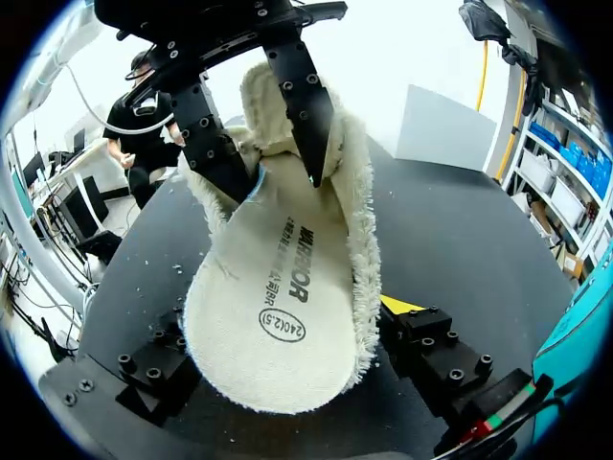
Report the depth value at the spot at x=261, y=187. In cm, please.
Answer: 11.0
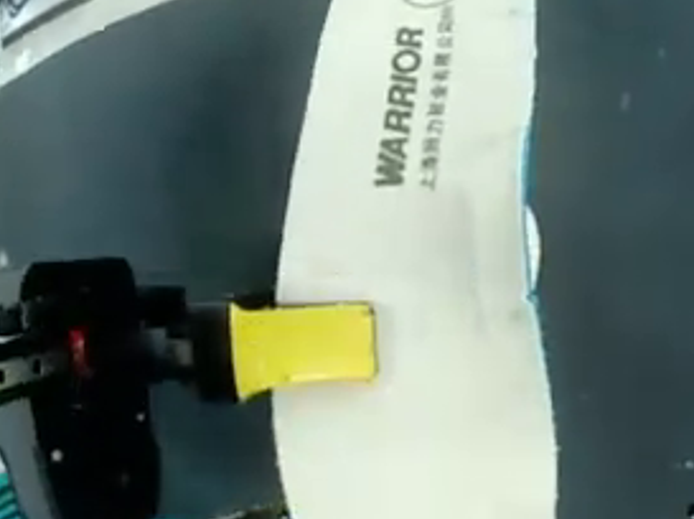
Report the depth value at the spot at x=179, y=72. In cm, please.
Answer: 36.6
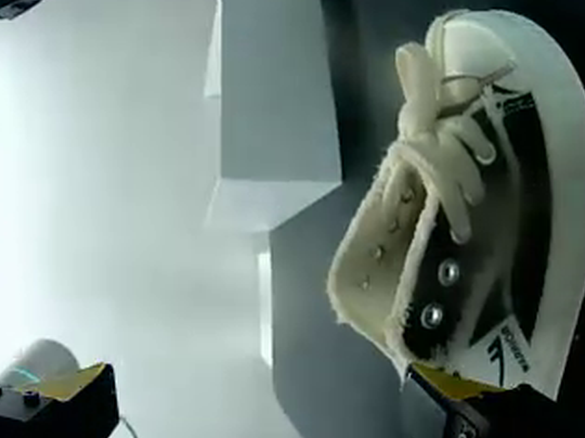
Report the depth value at the spot at x=582, y=138. In cm, please.
Answer: 13.7
